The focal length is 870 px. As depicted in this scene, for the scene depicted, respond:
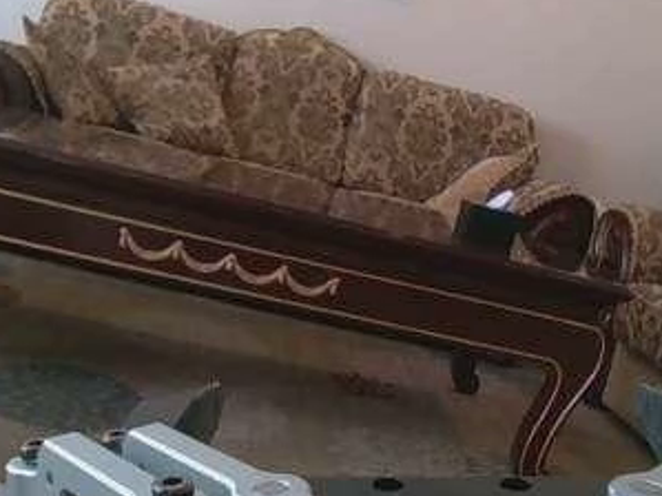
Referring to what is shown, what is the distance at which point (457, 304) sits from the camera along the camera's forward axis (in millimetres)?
1837

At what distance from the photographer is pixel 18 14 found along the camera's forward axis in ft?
12.048

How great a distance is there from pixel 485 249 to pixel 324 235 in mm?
377

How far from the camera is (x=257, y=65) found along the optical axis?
3.480 meters

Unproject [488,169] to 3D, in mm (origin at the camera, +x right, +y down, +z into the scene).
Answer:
(598, -300, 3258)

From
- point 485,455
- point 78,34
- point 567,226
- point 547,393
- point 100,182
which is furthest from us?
point 78,34

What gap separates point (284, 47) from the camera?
3.513 m

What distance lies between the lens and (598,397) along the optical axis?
2.736 meters

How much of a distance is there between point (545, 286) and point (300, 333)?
1.143 metres

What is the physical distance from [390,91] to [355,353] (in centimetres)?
123.4

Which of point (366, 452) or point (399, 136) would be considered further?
point (399, 136)

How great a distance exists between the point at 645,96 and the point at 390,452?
8.419 feet

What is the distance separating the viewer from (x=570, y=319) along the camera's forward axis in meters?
1.858

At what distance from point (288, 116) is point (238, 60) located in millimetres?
303

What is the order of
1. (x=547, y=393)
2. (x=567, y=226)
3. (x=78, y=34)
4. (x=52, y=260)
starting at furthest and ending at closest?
(x=78, y=34) → (x=567, y=226) → (x=52, y=260) → (x=547, y=393)

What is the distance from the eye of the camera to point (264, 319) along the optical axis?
2820 mm

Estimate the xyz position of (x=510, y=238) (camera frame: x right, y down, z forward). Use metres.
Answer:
(0.418, -0.024, 2.000)

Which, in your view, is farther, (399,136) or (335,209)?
(399,136)

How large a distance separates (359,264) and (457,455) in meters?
0.576

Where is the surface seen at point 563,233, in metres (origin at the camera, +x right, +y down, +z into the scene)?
(0.822, -0.052, 3.021)

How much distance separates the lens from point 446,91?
354.3cm

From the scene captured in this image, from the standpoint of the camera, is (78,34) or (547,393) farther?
(78,34)

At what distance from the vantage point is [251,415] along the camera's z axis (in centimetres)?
200.6
